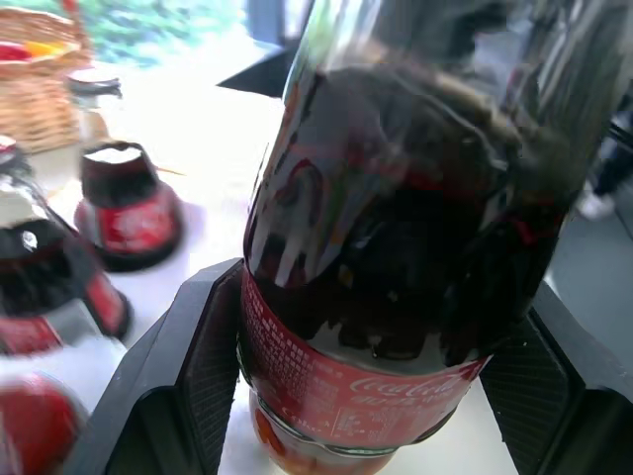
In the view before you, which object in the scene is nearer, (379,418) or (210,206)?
(379,418)

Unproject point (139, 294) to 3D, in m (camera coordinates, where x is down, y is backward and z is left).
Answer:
(0.033, -0.237, 0.107)

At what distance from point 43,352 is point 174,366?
0.159 metres

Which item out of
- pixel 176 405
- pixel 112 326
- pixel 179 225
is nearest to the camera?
pixel 176 405

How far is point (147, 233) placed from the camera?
25.1cm

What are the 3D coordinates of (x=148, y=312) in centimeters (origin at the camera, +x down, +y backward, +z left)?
(4.3, -22.8, 9.8)

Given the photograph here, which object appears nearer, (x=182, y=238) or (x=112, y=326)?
(x=112, y=326)

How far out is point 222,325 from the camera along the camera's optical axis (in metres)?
0.074

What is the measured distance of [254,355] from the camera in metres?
0.072

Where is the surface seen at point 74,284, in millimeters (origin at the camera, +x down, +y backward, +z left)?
(21, -181, 113)

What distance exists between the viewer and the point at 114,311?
204 mm

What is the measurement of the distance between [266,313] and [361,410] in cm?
2.2

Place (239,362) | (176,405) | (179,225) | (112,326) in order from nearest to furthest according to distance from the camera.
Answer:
1. (176,405)
2. (239,362)
3. (112,326)
4. (179,225)

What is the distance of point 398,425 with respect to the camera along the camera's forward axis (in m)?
0.068

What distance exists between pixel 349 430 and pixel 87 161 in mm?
224

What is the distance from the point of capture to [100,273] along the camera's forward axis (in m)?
0.198

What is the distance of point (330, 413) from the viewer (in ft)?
0.217

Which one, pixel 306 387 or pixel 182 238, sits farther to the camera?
pixel 182 238

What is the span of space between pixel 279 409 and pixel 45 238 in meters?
0.152

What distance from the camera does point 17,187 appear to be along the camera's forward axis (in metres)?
0.155

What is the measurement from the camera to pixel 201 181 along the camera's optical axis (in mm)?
282
